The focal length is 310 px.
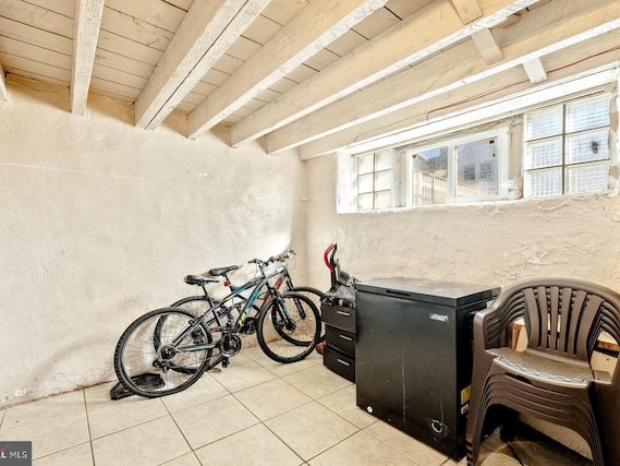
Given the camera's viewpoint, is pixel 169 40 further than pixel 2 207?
No

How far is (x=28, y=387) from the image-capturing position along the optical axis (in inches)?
81.7

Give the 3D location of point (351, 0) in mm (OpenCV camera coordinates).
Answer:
(155, -875, 1167)

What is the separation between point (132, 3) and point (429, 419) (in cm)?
250

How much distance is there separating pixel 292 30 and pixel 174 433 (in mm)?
2246

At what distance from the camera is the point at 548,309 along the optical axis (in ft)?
5.25

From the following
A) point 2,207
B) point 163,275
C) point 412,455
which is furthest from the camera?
point 163,275

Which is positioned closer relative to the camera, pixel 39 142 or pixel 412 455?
pixel 412 455

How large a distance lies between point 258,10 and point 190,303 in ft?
7.32

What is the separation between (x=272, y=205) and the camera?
10.6 feet

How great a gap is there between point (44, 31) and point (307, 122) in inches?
68.1

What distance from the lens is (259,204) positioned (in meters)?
3.15

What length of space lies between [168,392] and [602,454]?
2.35m

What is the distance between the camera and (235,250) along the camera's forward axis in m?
2.98

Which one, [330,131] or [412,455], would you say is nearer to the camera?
[412,455]

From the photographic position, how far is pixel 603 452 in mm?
1153

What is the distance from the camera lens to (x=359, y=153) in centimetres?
317

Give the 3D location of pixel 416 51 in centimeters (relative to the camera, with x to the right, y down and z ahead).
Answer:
(49, -83, 143)

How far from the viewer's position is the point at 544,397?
127 centimetres

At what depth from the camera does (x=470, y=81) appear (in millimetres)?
1663

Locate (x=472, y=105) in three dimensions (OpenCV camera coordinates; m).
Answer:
(1.03, -0.81, 1.98)

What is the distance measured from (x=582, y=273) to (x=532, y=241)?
279 millimetres

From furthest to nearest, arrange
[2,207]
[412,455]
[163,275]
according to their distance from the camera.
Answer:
[163,275], [2,207], [412,455]
